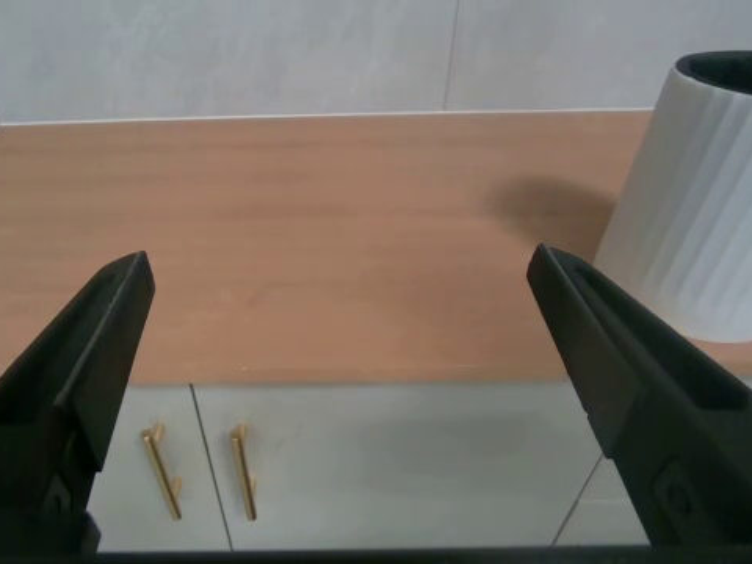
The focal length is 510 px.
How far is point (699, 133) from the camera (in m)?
0.370
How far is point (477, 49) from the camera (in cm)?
83.6
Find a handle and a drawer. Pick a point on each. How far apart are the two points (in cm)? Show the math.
Handle: at (152, 436), depth ≈ 48.5 cm
Drawer: at (395, 467), depth ≈ 53.7 cm
Gap in the image plane ≈ 24.4 cm
Depth gap = 53.7 - 48.5 = 5.2 cm
Distance = √(gap in the image plane² + depth gap²) = √(24.4² + 5.2²) = 24.9 cm
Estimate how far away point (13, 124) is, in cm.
91.7
